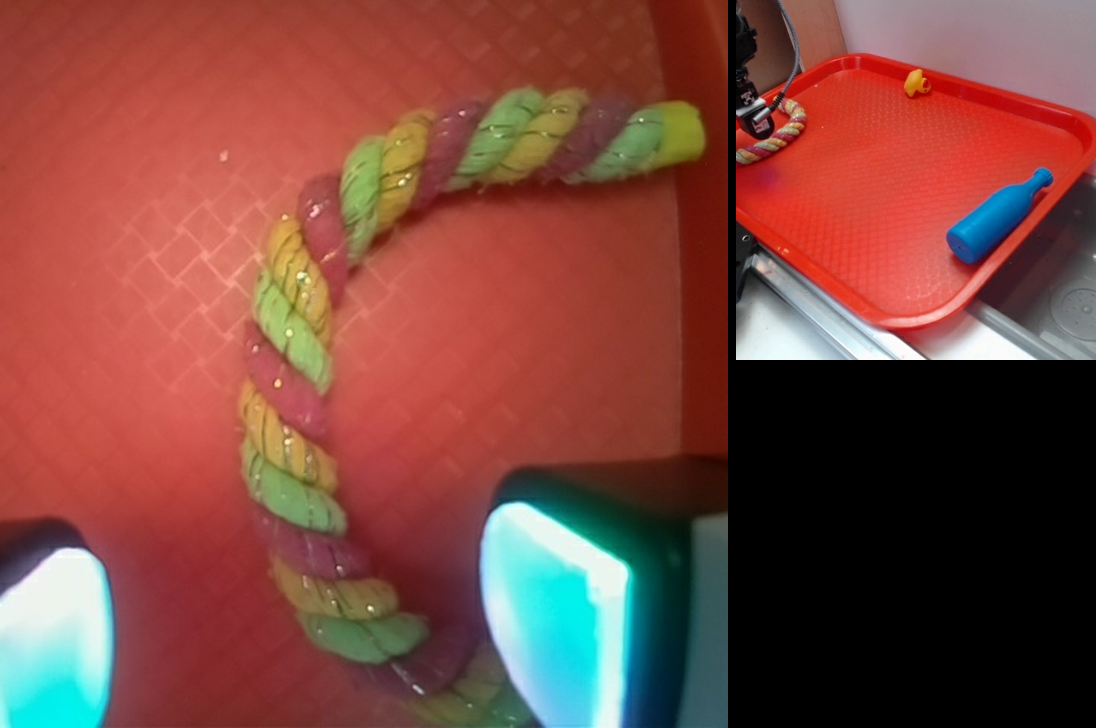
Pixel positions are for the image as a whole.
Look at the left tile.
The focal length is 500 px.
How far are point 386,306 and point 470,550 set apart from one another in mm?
55

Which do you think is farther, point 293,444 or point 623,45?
point 623,45

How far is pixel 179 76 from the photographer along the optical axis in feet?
0.35

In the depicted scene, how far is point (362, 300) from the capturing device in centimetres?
10.8

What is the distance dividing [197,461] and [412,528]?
0.157 ft

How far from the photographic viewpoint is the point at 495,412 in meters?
0.11

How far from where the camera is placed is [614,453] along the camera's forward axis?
11.4 cm

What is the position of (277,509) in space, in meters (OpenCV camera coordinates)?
(-0.016, 0.027, 0.091)

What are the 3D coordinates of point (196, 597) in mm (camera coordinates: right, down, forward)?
(-35, 50, 102)

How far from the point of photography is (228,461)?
0.10m

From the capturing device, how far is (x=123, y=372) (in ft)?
0.34

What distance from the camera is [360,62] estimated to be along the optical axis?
0.11m

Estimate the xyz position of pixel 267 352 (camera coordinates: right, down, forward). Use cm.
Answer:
(-1.8, -0.2, 9.4)

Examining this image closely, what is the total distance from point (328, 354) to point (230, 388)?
0.073 ft

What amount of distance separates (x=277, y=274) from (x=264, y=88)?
4.8cm

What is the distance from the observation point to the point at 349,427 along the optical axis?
0.11m

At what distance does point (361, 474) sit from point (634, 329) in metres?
0.07

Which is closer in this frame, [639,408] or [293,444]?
[293,444]

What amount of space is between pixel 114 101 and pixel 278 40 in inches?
1.56

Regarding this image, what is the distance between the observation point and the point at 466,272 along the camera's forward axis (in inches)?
4.40
